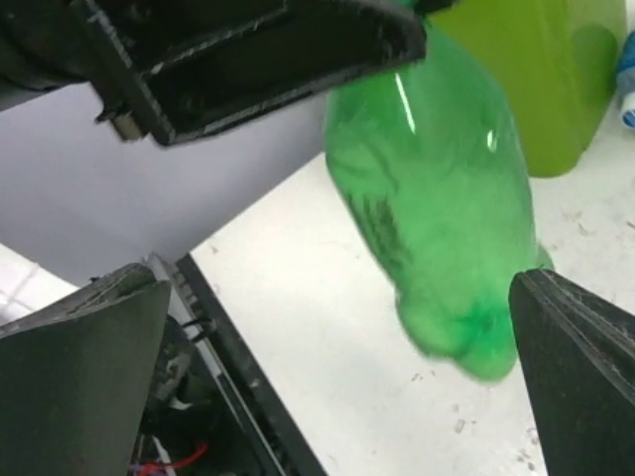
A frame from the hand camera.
| the green bottle at (419, 130) L/R of the fingertips | Right. |
| forward distance from the jaw tips along the tool axis to the green bottle at (419, 130) | 5.1 centimetres. |
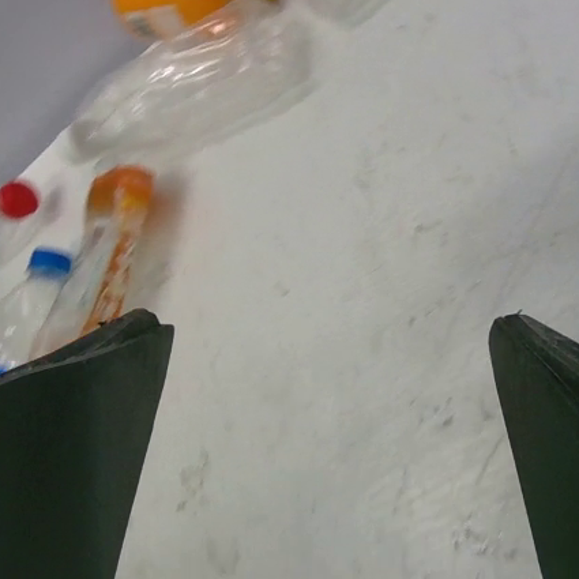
| the red cap L/R of the fingertips | Left. |
| forward distance from the jaw tips along the tool axis to the red cap | 27.0 centimetres. |
